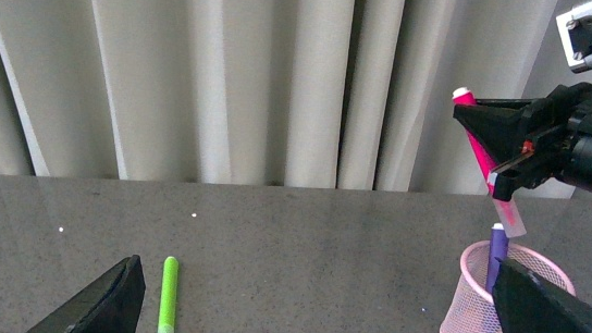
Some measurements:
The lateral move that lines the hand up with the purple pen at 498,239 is 19.2 cm right.
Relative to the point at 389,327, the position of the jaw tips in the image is higher.
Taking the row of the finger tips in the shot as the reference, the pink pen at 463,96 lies above it.
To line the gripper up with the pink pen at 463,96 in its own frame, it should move 12.9 cm right and 3.4 cm down.
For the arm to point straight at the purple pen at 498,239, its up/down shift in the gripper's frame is 16.9 cm down.
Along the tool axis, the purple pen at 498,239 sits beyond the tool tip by 23.3 cm.
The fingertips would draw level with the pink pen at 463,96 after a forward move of 22.9 cm.
